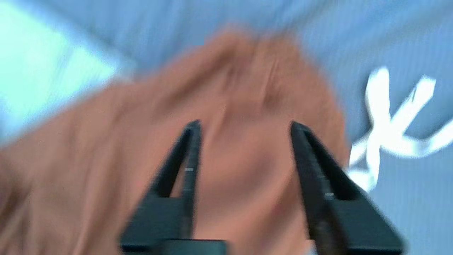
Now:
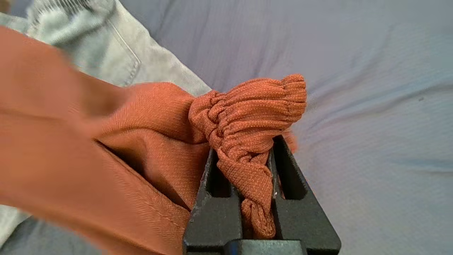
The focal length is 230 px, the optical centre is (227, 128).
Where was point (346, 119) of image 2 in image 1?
[356, 46]
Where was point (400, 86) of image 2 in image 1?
out of view
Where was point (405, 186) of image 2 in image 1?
out of view
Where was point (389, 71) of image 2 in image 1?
out of view
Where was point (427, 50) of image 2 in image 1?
out of view
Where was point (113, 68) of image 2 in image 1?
out of view
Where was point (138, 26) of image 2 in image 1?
out of view
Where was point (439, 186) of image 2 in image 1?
out of view
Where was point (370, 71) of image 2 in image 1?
out of view
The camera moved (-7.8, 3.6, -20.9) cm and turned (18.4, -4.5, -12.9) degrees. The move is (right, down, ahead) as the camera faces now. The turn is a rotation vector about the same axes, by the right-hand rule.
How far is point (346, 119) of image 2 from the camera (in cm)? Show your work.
Match in image 1: (356, 46)
Lens distortion: small
Corrected for the turn = (356, 46) rotated by (-18.4, 4.5, 12.9) degrees = (382, 153)
Shift in x = 382 − 346 = 36 px
Pixels from centre = 382 − 227 = 155 px
Depth = (focal length × move right − pixels from centre × move ahead) / shift = (230 × (-7.8) − 155 × (-20.9)) / 36 = (-1794 − (-3239.5)) / 36 = 1445.5 / 36 = 40.2 cm
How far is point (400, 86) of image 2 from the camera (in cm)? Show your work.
Match in image 1: out of view, so can't triangulate
Depth by eye ≈ 40.4 cm
